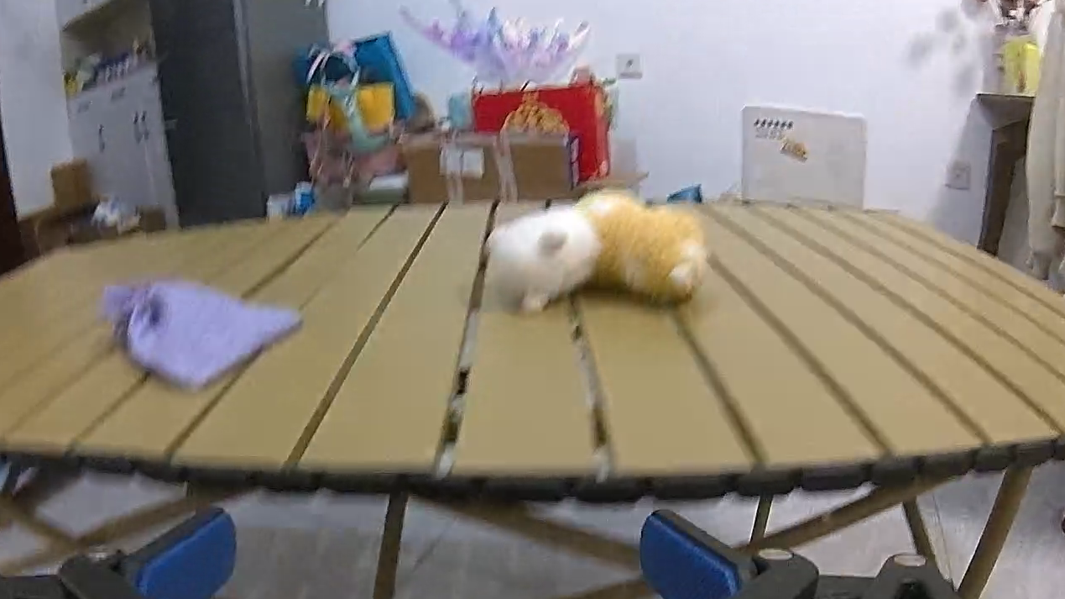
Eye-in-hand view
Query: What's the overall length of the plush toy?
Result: 13.5 centimetres
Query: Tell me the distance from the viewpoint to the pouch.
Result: 34.3 centimetres
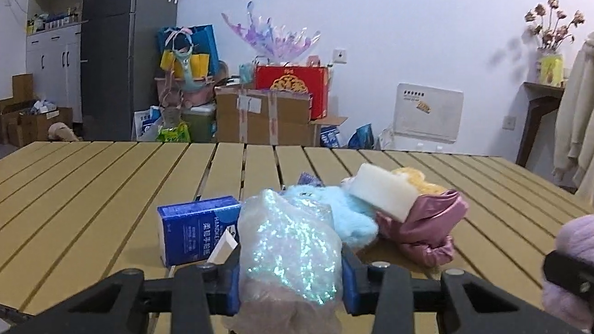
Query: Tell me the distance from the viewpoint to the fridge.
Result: 185.0 centimetres
